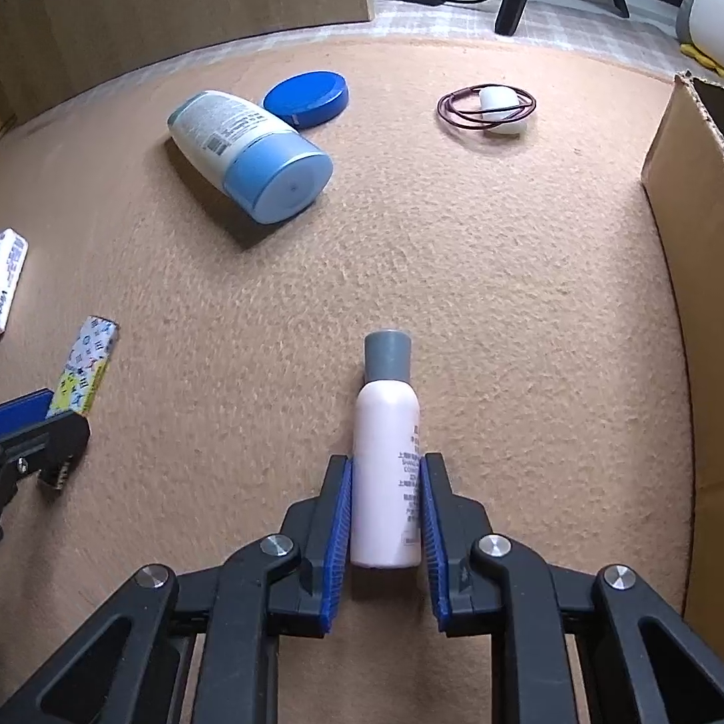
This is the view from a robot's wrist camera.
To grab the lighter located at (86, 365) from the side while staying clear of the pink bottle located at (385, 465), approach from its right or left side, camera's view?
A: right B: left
B
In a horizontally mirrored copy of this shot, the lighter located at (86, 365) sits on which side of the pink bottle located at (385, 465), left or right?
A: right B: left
A
